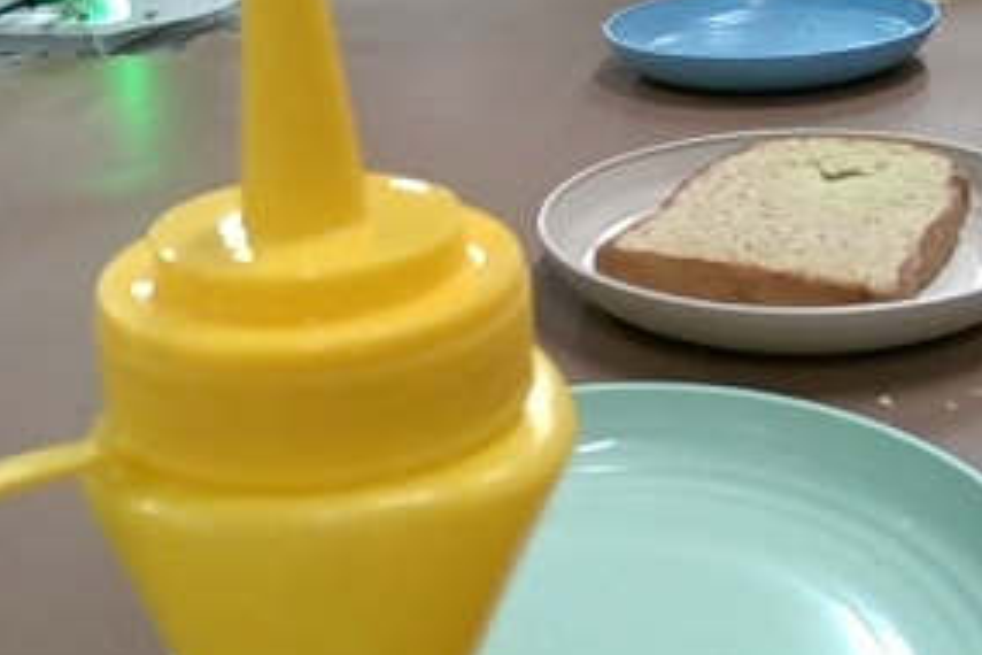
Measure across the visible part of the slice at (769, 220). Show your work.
Real size ≈ 12.3 cm
Opposite edges: (635, 220), (963, 220)
Size in pixels = 963 - 635 = 328 px
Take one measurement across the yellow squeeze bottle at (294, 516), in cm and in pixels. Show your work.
Real size ≈ 3.8 cm
Opposite edges: (133, 576), (569, 414)
Size in pixels = √((569 - 133)² + (576 - 414)²) = 465 px
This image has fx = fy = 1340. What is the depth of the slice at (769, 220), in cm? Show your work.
Depth = focal length · real size / size in pixels = 1340 · 12.3 / 328 = 50.2 cm
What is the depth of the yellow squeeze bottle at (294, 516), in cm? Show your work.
Depth = focal length · real size / size in pixels = 1340 · 3.8 / 465 = 11.0 cm
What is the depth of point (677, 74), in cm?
76.1
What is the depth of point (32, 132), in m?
0.80
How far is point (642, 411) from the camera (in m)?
0.38
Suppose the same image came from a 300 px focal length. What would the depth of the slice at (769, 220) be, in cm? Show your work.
Depth = focal length · real size / size in pixels = 300 · 12.3 / 328 = 11.2 cm
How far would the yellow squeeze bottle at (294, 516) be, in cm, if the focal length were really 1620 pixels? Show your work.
Depth = focal length · real size / size in pixels = 1620 · 3.8 / 465 = 13.2 cm
